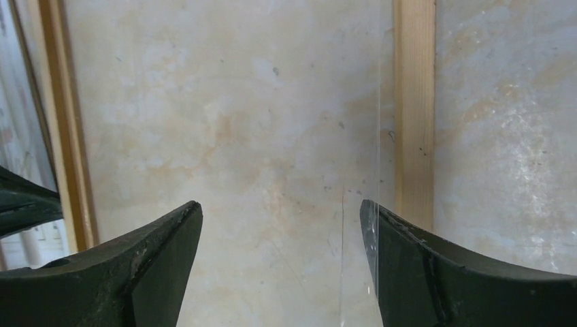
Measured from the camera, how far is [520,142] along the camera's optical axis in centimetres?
14.2

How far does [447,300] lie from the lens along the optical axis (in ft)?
0.23

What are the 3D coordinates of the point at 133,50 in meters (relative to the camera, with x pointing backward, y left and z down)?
(-0.246, 0.131, -0.097)

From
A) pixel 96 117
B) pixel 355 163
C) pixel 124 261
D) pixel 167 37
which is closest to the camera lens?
pixel 124 261

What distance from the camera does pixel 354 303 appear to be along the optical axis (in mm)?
192

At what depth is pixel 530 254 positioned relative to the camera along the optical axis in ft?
0.48

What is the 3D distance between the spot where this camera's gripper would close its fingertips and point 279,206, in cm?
5.8

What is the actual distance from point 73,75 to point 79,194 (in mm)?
118

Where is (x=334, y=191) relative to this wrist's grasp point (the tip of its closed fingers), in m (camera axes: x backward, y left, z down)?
(-0.039, -0.033, -0.004)

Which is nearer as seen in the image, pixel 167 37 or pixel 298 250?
pixel 298 250

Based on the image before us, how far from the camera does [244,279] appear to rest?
22.9 cm

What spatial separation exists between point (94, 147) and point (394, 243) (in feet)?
0.97

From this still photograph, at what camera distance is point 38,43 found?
28.0 cm

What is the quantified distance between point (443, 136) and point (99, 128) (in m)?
0.29

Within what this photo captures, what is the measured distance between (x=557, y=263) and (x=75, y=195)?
0.38 metres

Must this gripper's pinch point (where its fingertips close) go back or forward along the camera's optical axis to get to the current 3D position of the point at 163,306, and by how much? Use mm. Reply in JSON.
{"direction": "back", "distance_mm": 48}

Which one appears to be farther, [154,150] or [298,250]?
[154,150]

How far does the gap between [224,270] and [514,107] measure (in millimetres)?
219

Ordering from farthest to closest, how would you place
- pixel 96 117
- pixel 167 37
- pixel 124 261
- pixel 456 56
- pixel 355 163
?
pixel 96 117 > pixel 167 37 > pixel 355 163 > pixel 456 56 > pixel 124 261

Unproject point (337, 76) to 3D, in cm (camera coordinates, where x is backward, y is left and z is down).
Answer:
(-17.6, -2.9, -5.3)

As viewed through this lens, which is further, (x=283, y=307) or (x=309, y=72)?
(x=283, y=307)

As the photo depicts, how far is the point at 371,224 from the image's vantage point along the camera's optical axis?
13.2 cm

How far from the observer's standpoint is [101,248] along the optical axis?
0.09 m

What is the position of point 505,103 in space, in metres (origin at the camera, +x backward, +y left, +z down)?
(-0.143, -0.106, -0.030)

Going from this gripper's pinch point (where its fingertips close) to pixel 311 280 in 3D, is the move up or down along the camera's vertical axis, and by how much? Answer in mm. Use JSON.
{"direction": "down", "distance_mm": 59}

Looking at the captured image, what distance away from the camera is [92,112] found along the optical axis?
281mm

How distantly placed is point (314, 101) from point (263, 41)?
5.4cm
